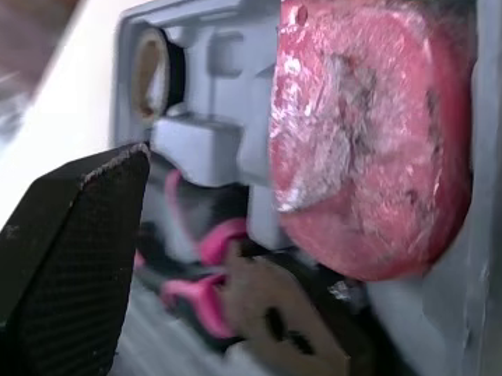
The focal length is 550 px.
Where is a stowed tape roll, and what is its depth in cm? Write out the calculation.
Position in the image: (158, 63)
Edge pixels: (158, 28), (158, 118)
Apparent span = 118 − 28 = 90 px
True span ≈ 3.3 cm
Distance from the camera = focal length × true span ÷ apparent span = 550 × 3.3 ÷ 90 = 20.2 cm
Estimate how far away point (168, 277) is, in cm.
19.5
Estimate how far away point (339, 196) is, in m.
0.104
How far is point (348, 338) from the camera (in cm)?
11.3
